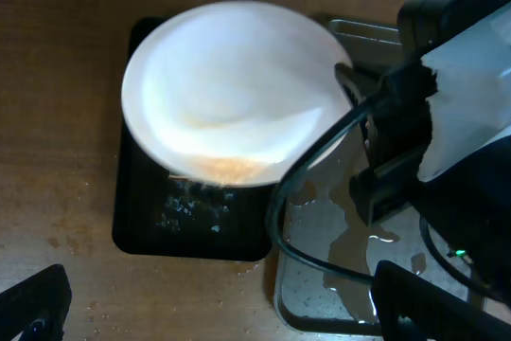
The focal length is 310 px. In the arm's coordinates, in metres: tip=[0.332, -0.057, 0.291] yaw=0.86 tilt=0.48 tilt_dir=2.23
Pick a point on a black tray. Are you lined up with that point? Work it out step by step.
Black tray: pixel (181, 218)
Spot straight below the gripper: (199, 199)
Error right in the picture ≈ -0.023 m
Error up in the picture ≈ -0.024 m
Picture right, in the arm's axes = (cos(yaw), sin(yaw)) = (cos(0.86), sin(0.86)) = (0.652, 0.758)
Picture up, in the arm's axes = (-sin(yaw), cos(yaw)) = (-0.758, 0.652)
Move = error right · picture right + error up · picture up = -0.023 · (0.652, 0.758) + (-0.024) · (-0.758, 0.652) = (0.003, -0.033) m
Target = tip + move = (0.332, -0.057) + (0.003, -0.033) = (0.335, -0.090) m
Length of the move = √(0.003² + (-0.033)²) = 0.033 m
Lined up (within 0.02 m)? 0.033 ≥ 0.02, so no
